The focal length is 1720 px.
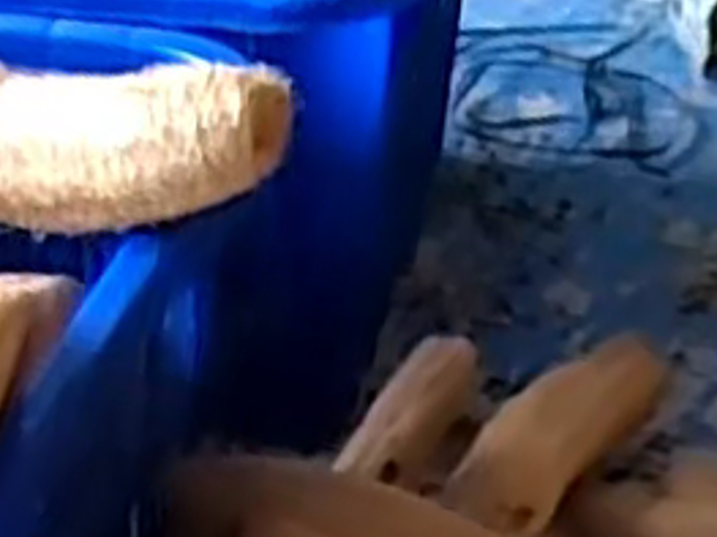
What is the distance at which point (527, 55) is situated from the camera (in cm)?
185.6

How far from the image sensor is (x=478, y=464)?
1.074 m

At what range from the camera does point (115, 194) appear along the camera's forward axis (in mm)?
794

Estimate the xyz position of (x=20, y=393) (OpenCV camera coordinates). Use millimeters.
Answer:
(-144, 53, 726)

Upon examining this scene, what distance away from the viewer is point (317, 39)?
1.103m

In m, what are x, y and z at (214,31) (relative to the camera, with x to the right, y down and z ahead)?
(-0.088, -0.144, 1.050)

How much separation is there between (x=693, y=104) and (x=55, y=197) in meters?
1.076

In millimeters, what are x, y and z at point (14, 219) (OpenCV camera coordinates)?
(-169, -24, 840)

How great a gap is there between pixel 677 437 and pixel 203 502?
537 millimetres

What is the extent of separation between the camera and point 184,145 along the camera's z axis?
2.507 ft

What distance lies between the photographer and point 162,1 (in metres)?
1.042

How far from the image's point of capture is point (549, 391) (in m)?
1.153

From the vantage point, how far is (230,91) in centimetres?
76.3

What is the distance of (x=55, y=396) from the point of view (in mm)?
729

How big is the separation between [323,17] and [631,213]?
1.895 ft
